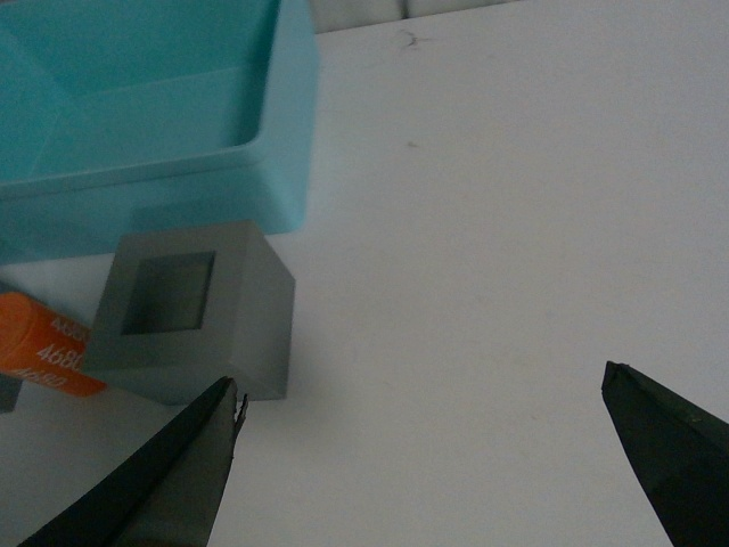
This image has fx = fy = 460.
### What is the fingertip distance to the gray cube @ (196,308) in inches? Use a full sentence.
The separation between the fingertips and the gray cube @ (196,308) measures 7.6 inches.

### In this image, is the orange cylinder less than 5.5 inches from the tips of the fingers? Return a boolean.
false

